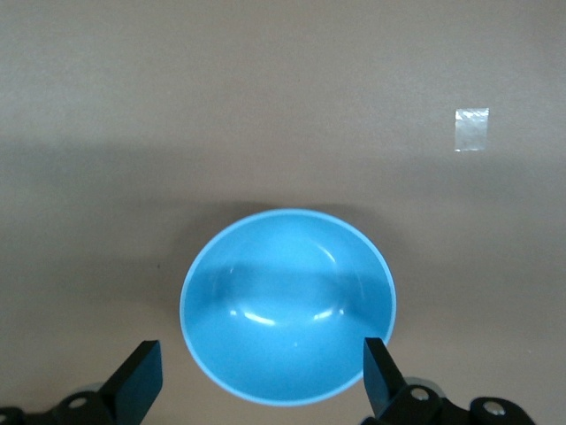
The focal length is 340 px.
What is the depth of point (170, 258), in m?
0.257
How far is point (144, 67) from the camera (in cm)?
22.6
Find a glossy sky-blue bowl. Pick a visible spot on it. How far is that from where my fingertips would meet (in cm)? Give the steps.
Where the fingertips would meet: at (264, 346), depth ≈ 16.4 cm
Glossy sky-blue bowl: at (287, 289), depth ≈ 26.3 cm
Forward = object depth − fingertip depth = 26.3 − 16.4 = 9.9 cm
Right of the fingertips ≈ 1.2 cm
Down from the fingertips ≈ -0.6 cm
Total distance = √(forward² + right² + down²) = √(9.9² + 1.2² + (-0.6)²) = 10.0 cm
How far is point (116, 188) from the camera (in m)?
0.243
